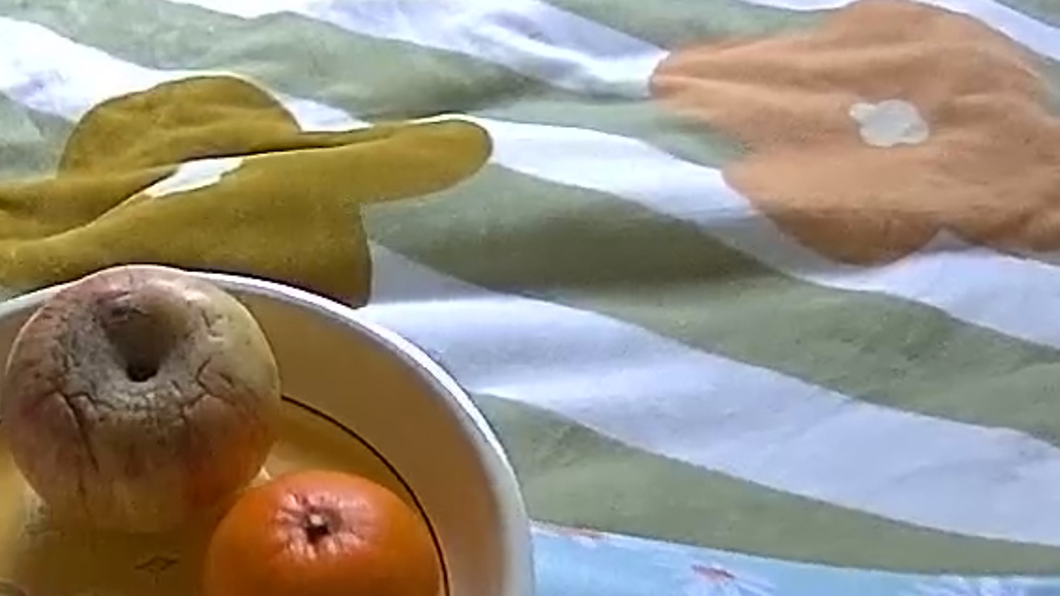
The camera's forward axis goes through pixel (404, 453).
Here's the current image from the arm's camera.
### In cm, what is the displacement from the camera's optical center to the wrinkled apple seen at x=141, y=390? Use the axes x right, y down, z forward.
[-7.5, 1.8, 33.8]

